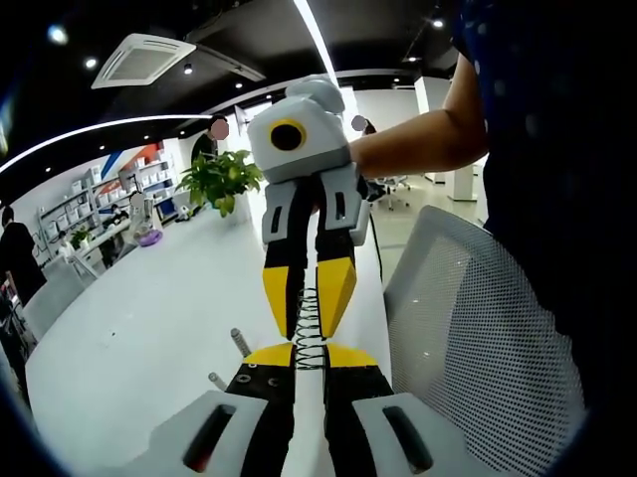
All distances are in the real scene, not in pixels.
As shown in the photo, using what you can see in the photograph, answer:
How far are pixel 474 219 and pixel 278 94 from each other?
5517 millimetres

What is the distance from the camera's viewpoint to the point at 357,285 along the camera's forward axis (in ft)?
1.286

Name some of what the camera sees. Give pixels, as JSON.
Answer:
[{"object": "spring", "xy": [310, 326]}]

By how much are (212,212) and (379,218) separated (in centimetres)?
233.8

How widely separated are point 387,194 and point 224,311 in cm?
357.9

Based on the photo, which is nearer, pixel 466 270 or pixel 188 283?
pixel 466 270

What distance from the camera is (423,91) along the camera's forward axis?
3.048 m

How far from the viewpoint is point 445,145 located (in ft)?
0.700

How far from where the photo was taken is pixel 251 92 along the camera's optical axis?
4199mm

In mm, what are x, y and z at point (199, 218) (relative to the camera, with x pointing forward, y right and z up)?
(1166, -705, 182)

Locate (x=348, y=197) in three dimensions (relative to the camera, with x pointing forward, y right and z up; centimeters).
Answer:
(15.2, 2.7, 3.7)

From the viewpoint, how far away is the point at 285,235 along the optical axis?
0.515 feet

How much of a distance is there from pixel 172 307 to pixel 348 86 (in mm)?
5839

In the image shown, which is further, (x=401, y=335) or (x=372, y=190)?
(x=372, y=190)

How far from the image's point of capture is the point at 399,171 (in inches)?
9.90

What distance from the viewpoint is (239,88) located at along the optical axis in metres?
4.052

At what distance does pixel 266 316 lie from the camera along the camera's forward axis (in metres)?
0.353

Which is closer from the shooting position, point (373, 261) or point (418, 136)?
point (418, 136)
